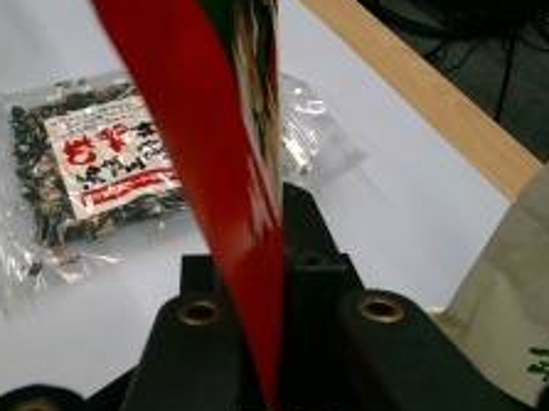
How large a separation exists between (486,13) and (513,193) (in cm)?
135.3

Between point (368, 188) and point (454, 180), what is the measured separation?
68 mm

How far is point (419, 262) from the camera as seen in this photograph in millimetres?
368

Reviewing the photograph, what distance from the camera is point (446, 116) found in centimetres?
47.3

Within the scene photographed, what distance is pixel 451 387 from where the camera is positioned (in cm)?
6.0

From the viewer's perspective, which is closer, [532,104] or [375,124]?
[375,124]

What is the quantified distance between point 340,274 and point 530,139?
1.53 metres

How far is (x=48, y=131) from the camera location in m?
0.38

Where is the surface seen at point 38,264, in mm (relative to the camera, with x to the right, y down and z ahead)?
(-143, 36, 312)

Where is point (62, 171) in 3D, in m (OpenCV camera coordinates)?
(-0.146, -0.024, 0.354)

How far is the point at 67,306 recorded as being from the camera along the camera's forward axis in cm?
31.3

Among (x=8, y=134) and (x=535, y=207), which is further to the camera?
(x=8, y=134)

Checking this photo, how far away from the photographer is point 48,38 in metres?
0.46

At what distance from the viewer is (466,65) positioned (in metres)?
1.62

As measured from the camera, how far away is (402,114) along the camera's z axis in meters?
0.45

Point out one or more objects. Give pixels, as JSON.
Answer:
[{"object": "red bag", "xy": [210, 77]}]

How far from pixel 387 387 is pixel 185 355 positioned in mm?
23

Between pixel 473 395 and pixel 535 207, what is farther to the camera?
pixel 535 207
